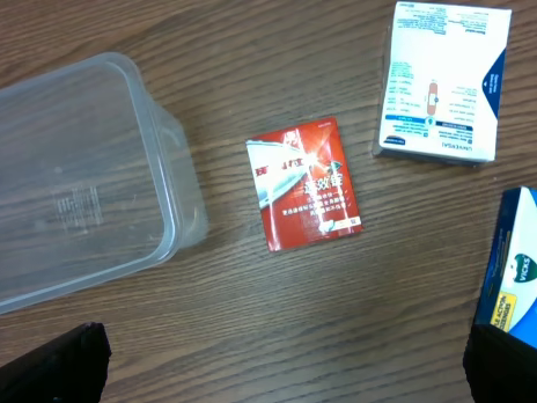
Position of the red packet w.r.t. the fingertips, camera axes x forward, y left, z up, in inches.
7.1, -0.8, 1.3
